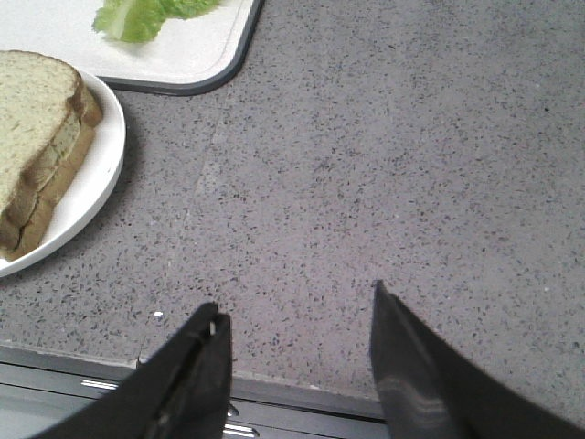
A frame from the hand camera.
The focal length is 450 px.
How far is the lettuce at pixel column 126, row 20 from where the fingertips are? 32.3 cm.
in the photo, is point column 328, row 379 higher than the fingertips No.
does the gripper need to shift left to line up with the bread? Yes.
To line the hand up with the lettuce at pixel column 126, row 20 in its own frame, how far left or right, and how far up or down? Left by 13.2 cm, then up by 8.4 cm.
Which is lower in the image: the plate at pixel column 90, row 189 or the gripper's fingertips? The gripper's fingertips.
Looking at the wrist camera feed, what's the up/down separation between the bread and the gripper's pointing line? Up by 2.7 cm.
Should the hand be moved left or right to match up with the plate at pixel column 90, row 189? Left.
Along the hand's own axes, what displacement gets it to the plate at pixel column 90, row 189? Left by 13.5 cm, then down by 2.1 cm, then forward by 18.2 cm.
